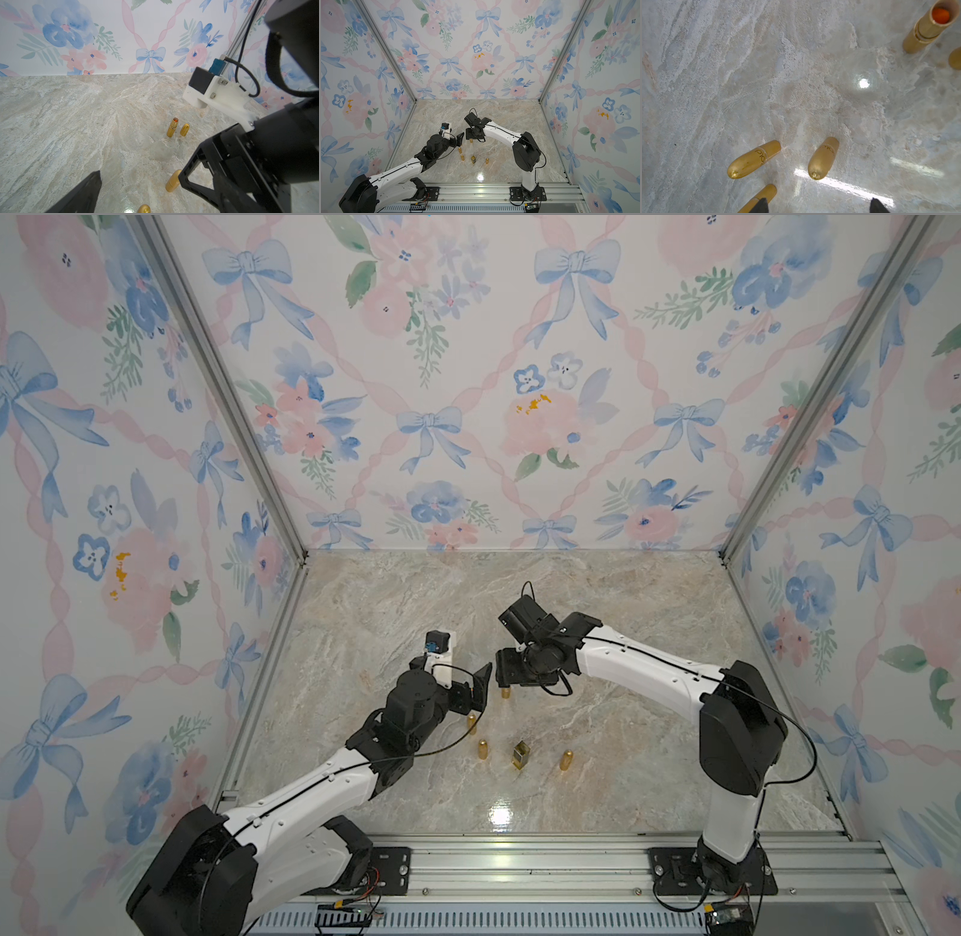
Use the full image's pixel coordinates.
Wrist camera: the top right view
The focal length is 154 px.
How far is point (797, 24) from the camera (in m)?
0.178
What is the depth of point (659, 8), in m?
0.225
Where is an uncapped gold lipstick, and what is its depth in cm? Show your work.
Pixel: (930, 25)
Edges: (921, 17), (939, 34)
Size in pixels = √((939 - 921)² + (34 - 17)²) = 25 px
Physical size ≈ 1.7 cm
Distance from the camera = focal length · physical size / size in pixels = 154 · 1.7 / 25 = 10.5 cm
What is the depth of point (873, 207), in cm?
9.0
